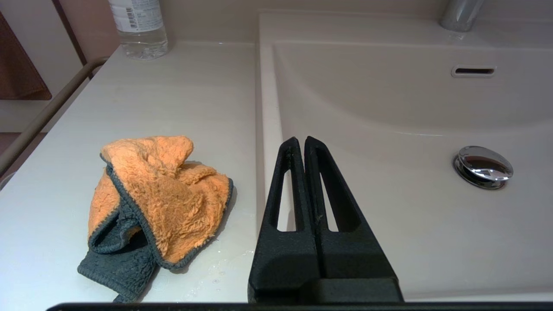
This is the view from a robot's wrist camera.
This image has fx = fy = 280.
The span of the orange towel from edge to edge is 0.086m.
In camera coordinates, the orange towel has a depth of 0.176m.
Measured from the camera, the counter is 0.367m away.
